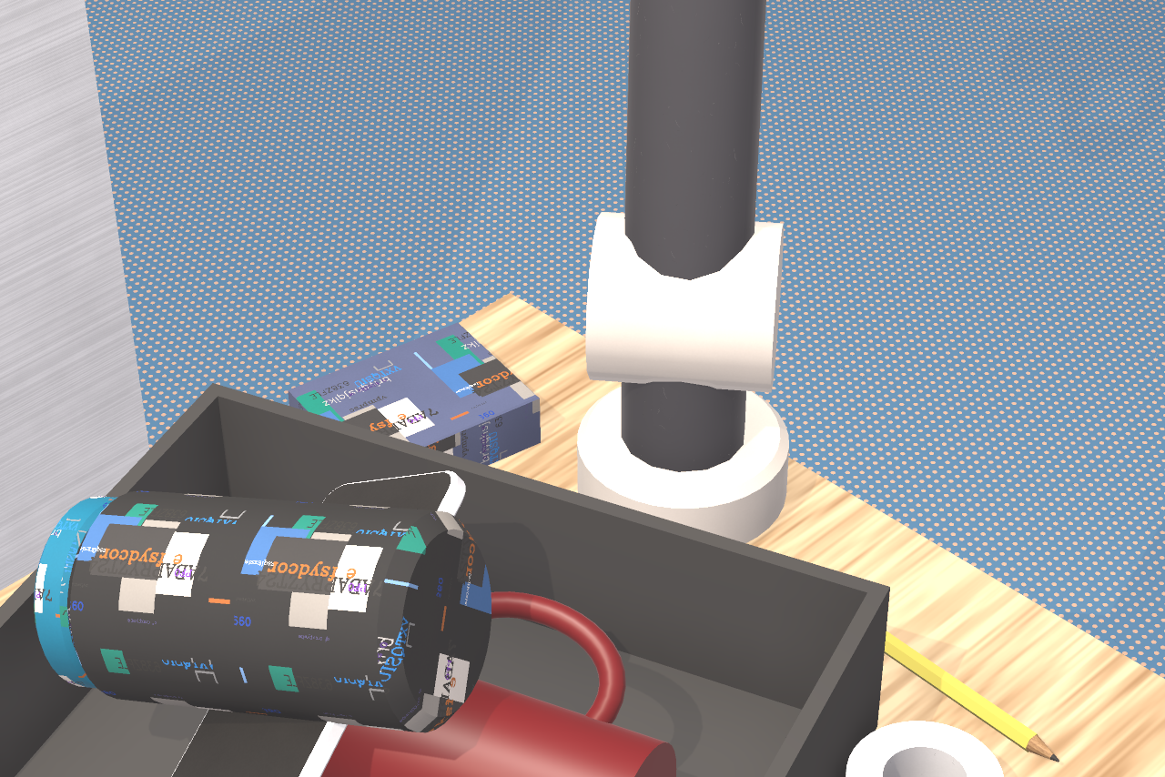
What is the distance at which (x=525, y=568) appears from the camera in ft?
3.40

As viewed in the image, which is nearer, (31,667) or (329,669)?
(329,669)

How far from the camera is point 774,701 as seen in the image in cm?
101.7

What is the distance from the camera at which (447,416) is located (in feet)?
3.68

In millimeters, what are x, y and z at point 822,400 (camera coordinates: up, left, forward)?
(-11, -208, 2204)

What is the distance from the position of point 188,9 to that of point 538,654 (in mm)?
1831

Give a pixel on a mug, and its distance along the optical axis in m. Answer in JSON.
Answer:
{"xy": [518, 723], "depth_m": 0.915}

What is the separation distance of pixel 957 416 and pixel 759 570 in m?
1.24

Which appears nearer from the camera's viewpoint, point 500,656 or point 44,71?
point 500,656

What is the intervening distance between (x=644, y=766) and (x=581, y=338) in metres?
0.35

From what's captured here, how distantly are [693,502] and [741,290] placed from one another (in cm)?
10.0

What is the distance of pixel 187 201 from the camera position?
2454mm

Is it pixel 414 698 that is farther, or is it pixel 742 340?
pixel 742 340

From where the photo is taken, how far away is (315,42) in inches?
105.90

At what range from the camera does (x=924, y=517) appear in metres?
2.08

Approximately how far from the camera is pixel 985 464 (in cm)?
213.5

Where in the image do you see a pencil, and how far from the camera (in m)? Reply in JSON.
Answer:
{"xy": [967, 697], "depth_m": 1.011}

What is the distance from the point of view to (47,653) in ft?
3.03

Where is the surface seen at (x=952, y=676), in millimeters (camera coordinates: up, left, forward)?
(-115, -148, 1020)
